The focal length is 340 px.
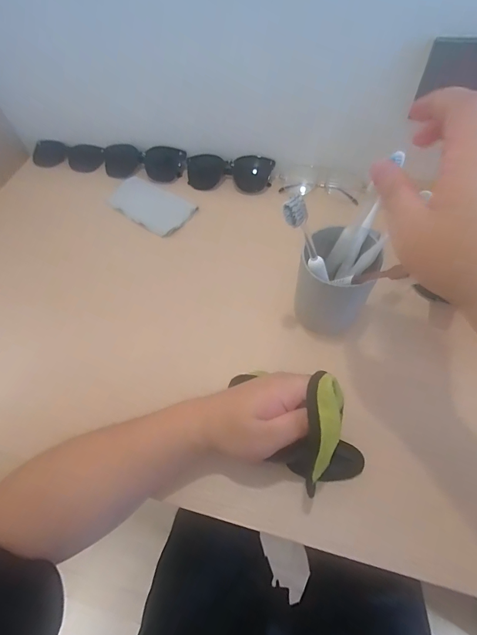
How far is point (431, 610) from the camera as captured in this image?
912mm

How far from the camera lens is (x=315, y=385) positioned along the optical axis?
269mm

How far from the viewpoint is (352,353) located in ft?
1.286

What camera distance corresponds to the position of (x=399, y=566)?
0.305 metres

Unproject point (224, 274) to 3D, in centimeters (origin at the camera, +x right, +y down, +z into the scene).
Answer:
(-2.2, -6.9, 54.2)

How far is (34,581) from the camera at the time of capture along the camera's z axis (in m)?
0.326

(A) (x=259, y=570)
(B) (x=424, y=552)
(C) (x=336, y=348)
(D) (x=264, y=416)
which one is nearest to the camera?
(D) (x=264, y=416)

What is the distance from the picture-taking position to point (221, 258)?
1.750 ft

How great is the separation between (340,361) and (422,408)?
9.4 centimetres

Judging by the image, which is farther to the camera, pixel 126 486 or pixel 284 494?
pixel 284 494

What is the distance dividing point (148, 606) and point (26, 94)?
0.825 metres

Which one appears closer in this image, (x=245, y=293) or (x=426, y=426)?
(x=426, y=426)

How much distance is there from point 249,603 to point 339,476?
288 millimetres

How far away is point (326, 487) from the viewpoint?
331mm

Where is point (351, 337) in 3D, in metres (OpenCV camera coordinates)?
(0.134, 0.024, 0.402)

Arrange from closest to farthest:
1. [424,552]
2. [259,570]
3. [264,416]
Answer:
[264,416], [424,552], [259,570]

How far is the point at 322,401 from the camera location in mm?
259

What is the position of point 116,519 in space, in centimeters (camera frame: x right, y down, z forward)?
(-10.9, 18.1, 30.3)

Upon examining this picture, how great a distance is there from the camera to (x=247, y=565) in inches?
20.71

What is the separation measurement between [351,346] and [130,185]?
1.395ft

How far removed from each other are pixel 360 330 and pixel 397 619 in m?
0.388

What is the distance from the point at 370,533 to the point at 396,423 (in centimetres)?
10.5
